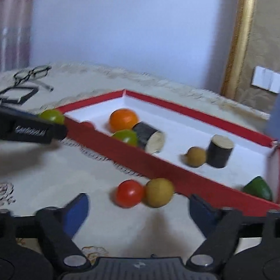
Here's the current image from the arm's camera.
Determine whether the brown fruit seen at (x=159, y=192) is narrower than 1 cm. Reply YES or NO.
=> NO.
Depth comparison between the brown fruit seen at (x=159, y=192) and the tablecloth seen at (x=60, y=172): which is farther?
=> My answer is the tablecloth.
Compared to 4.6 cm, is the red tomato seen at (x=130, y=193) wider? Reply YES or NO.
=> NO.
